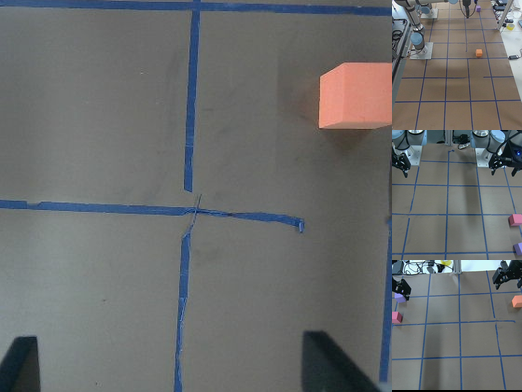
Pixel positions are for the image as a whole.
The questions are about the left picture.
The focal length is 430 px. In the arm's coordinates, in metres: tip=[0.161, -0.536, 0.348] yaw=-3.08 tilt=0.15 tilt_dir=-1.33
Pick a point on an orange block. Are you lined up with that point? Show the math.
Orange block: pixel (361, 94)
Going straight down, the gripper lands at: (157, 250)
Offset right in the image: about 0.210 m
Offset up in the image: about 0.160 m
Image right, in the arm's axes = (cos(yaw), sin(yaw)) = (cos(-3.08), sin(-3.08)) = (-0.998, -0.062)
Image up, in the arm's axes = (-sin(yaw), cos(yaw)) = (0.062, -0.998)
Move = offset right * image right + offset up * image up = 0.210 * (-0.998, -0.062) + 0.160 * (0.062, -0.998) = (-0.200, -0.173) m
Target = tip + move = (0.161, -0.536) + (-0.200, -0.173) = (-0.039, -0.709) m
Distance to move = sqrt((-0.200)^2 + (-0.173)^2) = 0.264 m
Lined up (within 0.02 m)? 0.264 >= 0.02, so no
